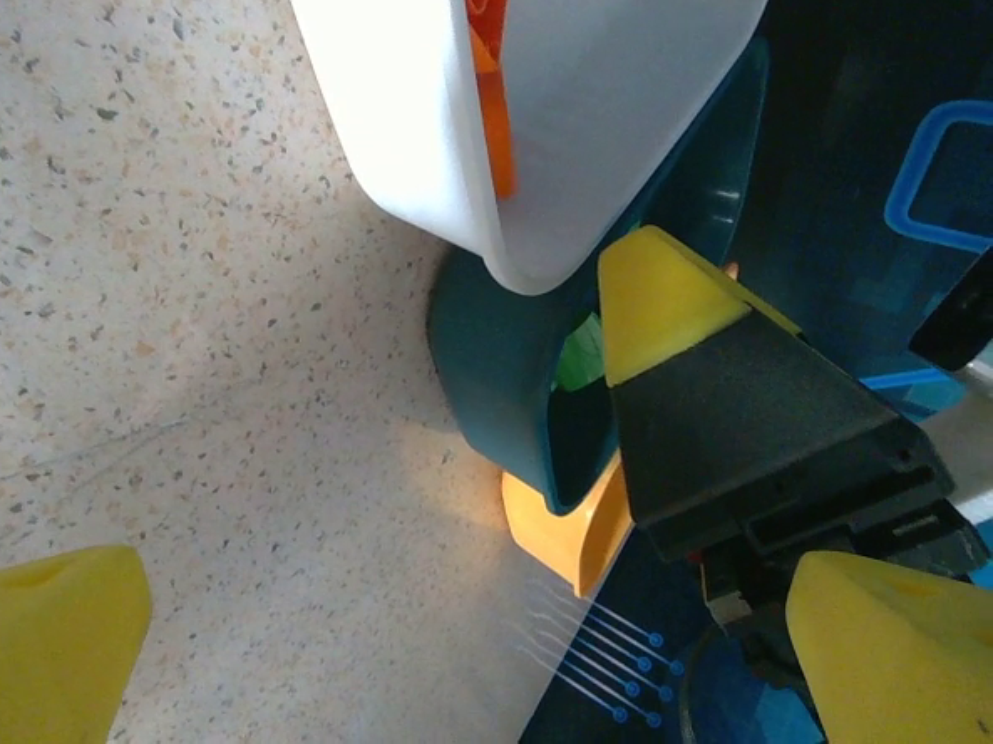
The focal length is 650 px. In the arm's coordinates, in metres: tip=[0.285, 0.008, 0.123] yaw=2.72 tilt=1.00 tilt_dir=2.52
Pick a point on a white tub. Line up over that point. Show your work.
White tub: pixel (591, 108)
Where the gripper would land: (43, 326)
Offset right in the picture ~ 0.209 m
Offset up in the picture ~ 0.001 m
Picture right, in the arm's axes = (cos(yaw), sin(yaw)) = (cos(2.72), sin(2.72)) = (-0.912, 0.409)
Picture up, in the arm's axes = (-sin(yaw), cos(yaw)) = (-0.409, -0.912)
Move = offset right * picture right + offset up * picture up = 0.209 * (-0.912, 0.409) + 0.001 * (-0.409, -0.912) = (-0.191, 0.085) m
New position = tip + move = (0.285, 0.008) + (-0.191, 0.085) = (0.094, 0.093) m
Distance to move = sqrt((-0.191)**2 + 0.085**2) = 0.209 m
Lined up already (within 0.02 m)? 0.209 >= 0.02, so no
